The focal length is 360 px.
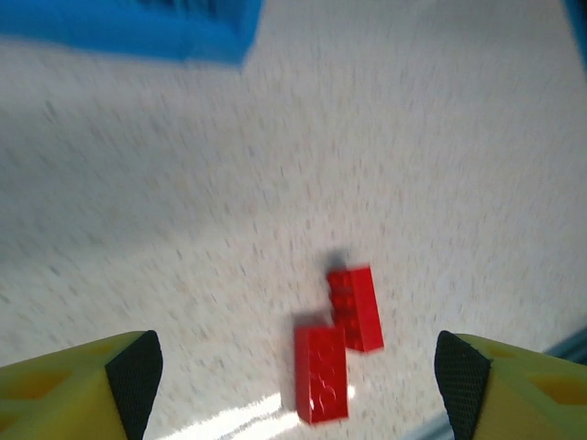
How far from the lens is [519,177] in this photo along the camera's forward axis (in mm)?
426

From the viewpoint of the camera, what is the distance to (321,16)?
340 millimetres

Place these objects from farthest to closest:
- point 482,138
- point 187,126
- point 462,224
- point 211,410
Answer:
point 482,138 > point 462,224 > point 187,126 > point 211,410

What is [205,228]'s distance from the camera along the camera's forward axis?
0.256m

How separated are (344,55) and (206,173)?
186mm

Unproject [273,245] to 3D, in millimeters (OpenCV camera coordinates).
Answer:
(-15, 20, 276)

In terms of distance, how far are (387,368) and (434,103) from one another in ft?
0.908

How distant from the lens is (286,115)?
30.3 cm

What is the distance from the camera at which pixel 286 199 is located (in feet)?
0.945

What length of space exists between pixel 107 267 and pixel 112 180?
5.7 cm

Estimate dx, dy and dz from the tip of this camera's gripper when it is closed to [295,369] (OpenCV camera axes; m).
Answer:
(0.000, 0.077, 0.170)

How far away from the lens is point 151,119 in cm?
25.4

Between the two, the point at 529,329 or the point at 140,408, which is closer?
the point at 140,408

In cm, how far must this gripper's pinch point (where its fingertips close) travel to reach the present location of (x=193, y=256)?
17.2

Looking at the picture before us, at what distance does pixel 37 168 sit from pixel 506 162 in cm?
46.1

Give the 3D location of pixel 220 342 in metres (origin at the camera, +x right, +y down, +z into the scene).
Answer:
(-0.050, 0.085, 0.246)

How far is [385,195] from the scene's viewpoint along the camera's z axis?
0.333 meters

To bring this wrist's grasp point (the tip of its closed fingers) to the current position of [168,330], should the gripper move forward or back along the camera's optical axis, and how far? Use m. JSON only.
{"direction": "forward", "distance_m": 0.141}

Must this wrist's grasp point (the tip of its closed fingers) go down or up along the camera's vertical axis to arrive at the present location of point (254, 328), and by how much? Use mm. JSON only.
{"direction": "down", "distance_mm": 45}

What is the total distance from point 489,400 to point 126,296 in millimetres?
215

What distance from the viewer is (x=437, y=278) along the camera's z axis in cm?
34.1

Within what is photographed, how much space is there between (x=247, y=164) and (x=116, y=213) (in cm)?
10.0

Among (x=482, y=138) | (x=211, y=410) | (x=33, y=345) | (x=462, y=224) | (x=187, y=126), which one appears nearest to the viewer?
(x=33, y=345)

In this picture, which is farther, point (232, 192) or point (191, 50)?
point (232, 192)

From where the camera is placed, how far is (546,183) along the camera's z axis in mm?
448

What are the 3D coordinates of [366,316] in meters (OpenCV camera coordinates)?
(0.054, 0.072, 0.263)

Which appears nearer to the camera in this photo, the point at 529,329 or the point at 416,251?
the point at 416,251
